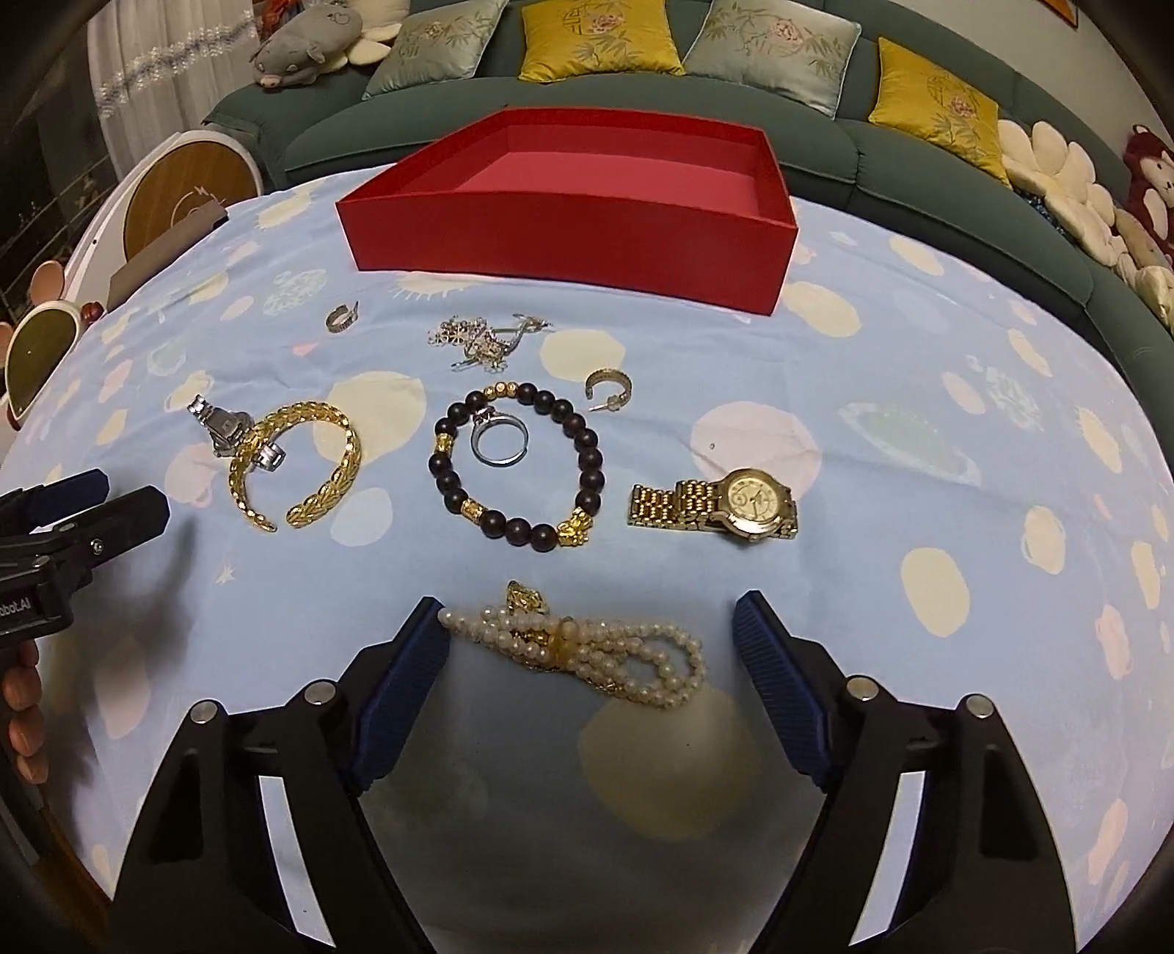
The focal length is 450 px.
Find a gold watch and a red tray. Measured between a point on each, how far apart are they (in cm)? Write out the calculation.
Gold watch: at (748, 505), depth ~ 12.8 cm
Red tray: at (658, 203), depth ~ 16.3 cm
Offset across the image ~ 12.4 cm
Depth offset = 16.3 - 12.8 = 3.5 cm
Distance = sqrt(offset across the image**2 + depth offset**2) = sqrt(12.4**2 + 3.5**2) = 12.9 cm
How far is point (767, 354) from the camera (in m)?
0.18
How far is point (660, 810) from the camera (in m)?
0.09
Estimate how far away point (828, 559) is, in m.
0.13
